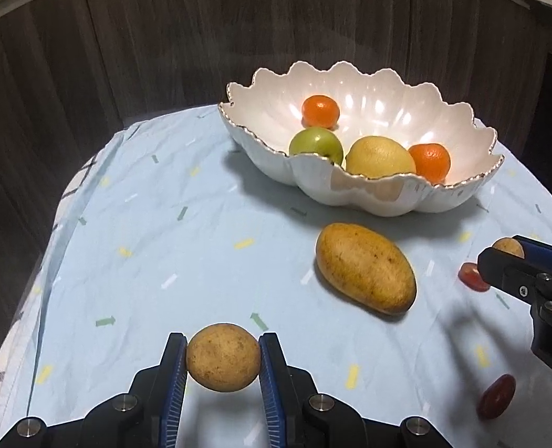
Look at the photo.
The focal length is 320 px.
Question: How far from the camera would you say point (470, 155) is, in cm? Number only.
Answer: 29.0

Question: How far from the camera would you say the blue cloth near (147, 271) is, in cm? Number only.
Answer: 21.6

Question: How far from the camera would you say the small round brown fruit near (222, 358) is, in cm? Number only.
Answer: 9.9

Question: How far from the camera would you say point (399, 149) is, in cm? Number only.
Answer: 24.8

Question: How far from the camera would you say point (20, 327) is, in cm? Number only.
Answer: 16.9

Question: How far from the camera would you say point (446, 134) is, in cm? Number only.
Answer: 33.3

